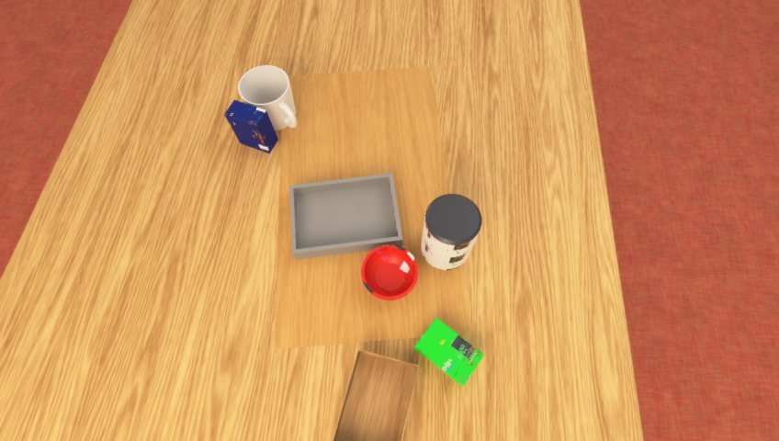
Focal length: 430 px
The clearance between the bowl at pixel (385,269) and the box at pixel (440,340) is 5.0 centimetres.
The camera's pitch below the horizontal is 65 deg.
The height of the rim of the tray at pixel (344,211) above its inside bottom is 2.1 centimetres.
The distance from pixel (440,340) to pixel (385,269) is 13.0 centimetres.
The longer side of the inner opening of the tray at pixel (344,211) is 15.1 centimetres.
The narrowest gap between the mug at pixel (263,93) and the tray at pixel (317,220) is 10.9 centimetres.
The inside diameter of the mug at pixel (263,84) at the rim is 7.9 centimetres.
